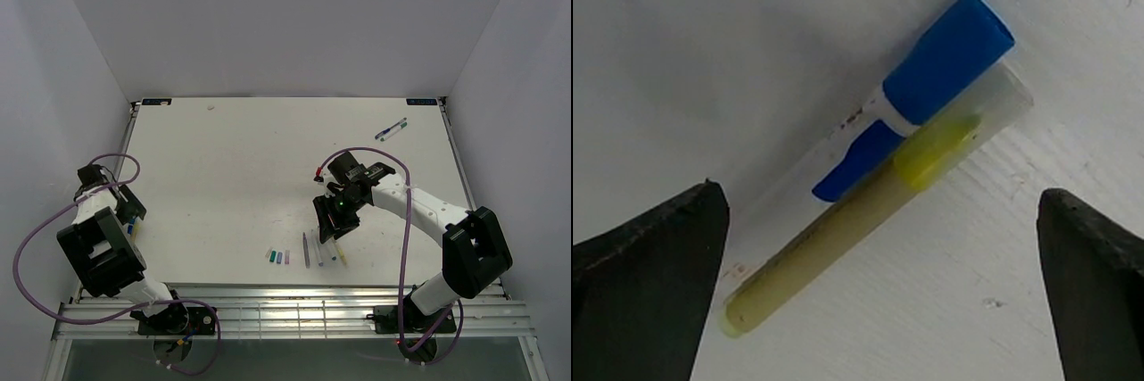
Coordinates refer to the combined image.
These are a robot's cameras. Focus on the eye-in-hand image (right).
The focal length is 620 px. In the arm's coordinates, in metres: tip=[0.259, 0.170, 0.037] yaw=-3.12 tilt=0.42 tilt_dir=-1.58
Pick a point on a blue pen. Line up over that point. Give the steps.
Blue pen: pixel (855, 163)
Where the gripper would land: (880, 170)
Offset right in the picture ~ -0.006 m
Offset up in the picture ~ 0.005 m
Picture right, in the arm's axes = (cos(yaw), sin(yaw)) = (cos(-3.12), sin(-3.12)) = (-1.000, -0.022)
Picture up, in the arm's axes = (-sin(yaw), cos(yaw)) = (0.022, -1.000)
Move = offset right * picture right + offset up * picture up = -0.006 * (-1.000, -0.022) + 0.005 * (0.022, -1.000) = (0.006, -0.005) m
New position = tip + move = (0.259, 0.170) + (0.006, -0.005) = (0.265, 0.165) m
Distance to move = sqrt(0.006**2 + (-0.005)**2) = 0.008 m
Lined up before moving (within 0.02 m)? 0.008 < 0.02, so yes
